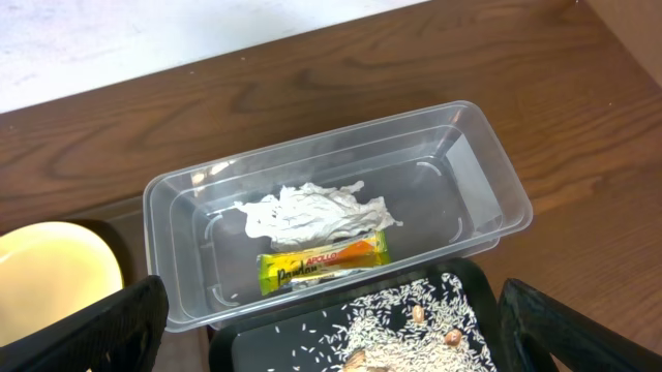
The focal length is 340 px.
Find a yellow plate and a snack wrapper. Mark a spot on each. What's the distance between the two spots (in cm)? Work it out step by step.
Yellow plate: at (60, 274), depth ≈ 35.9 cm
Snack wrapper: at (357, 253), depth ≈ 34.8 cm
Gap in the image plane ≈ 32.1 cm
Depth gap = 35.9 − 34.8 = 1.1 cm
Total distance = √(gap in the image plane² + depth gap²) = √(32.1² + 1.1²) = 32.1 cm
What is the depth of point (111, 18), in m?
0.376
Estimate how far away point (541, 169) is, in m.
0.409
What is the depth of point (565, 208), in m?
0.390
